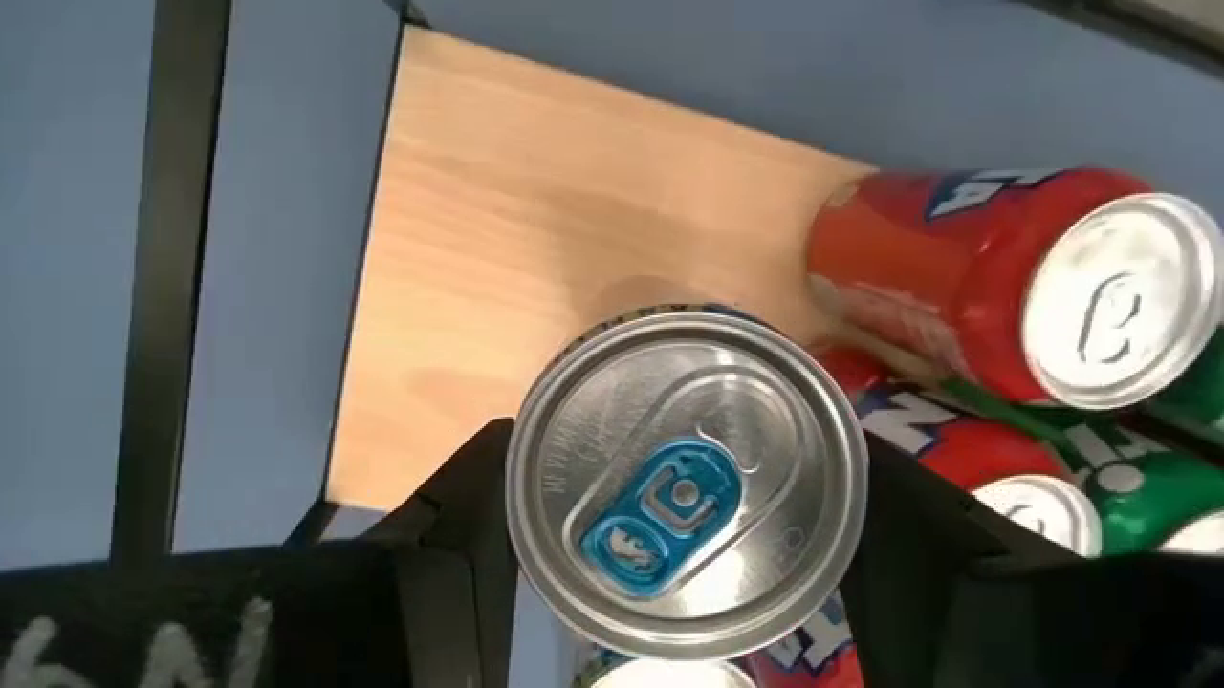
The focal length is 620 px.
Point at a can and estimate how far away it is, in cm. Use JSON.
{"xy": [1026, 274], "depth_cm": 15.0}
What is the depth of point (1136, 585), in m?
0.045
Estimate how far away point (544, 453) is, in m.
0.087
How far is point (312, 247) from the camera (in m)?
0.271
